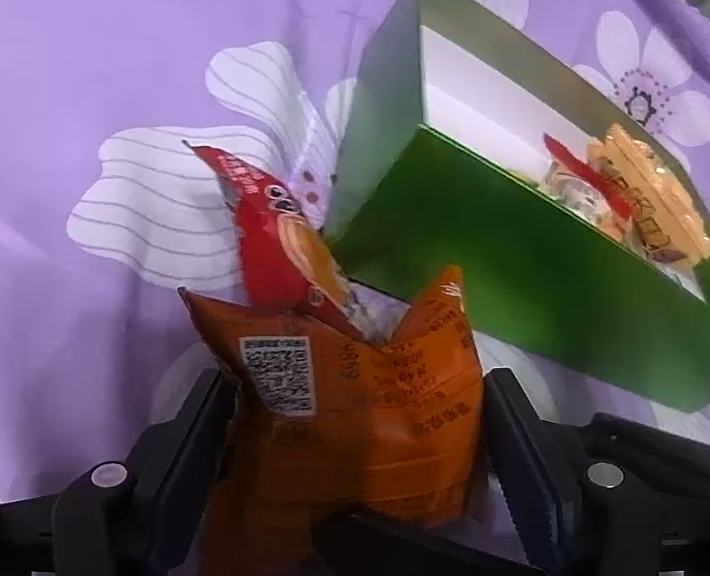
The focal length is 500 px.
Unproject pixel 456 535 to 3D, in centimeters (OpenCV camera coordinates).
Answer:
(3.2, 7.9, 14.3)

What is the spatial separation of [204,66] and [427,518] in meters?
0.201

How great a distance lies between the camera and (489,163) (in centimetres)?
14.0

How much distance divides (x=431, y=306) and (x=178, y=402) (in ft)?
0.239

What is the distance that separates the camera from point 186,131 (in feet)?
0.587

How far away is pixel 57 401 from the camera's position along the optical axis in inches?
4.23

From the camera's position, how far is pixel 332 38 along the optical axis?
0.284 meters

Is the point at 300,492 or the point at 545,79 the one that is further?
the point at 545,79

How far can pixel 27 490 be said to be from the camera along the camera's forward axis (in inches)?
3.58

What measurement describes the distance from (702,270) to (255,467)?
0.336 metres

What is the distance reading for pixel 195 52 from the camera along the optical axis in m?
0.205

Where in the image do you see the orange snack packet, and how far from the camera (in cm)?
[356,415], 9.4 cm

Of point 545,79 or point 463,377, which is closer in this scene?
point 463,377

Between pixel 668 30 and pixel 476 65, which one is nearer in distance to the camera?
pixel 476 65

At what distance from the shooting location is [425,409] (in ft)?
0.331

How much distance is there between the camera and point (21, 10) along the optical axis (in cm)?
16.2

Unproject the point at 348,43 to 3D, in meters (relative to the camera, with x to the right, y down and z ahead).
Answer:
(-0.004, -0.156, 0.291)

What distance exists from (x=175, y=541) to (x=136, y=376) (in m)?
0.063
